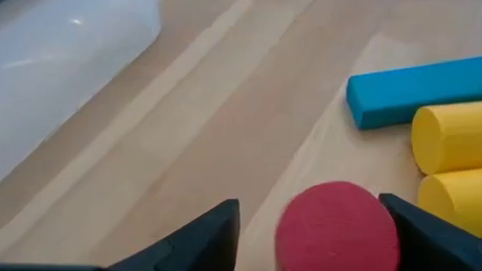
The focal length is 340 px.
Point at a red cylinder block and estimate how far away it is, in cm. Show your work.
Location: (338, 245)
Edges: (276, 256), (398, 252)
Size in pixels = √((398 - 276)² + (256 - 252)²) = 122 px
Actual size ≈ 2.8 cm
Distance from the camera = focal length × actual size / size in pixels = 340 × 2.8 / 122 = 7.8 cm
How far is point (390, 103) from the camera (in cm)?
15.9
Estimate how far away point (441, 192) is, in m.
0.123
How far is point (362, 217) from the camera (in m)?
0.083
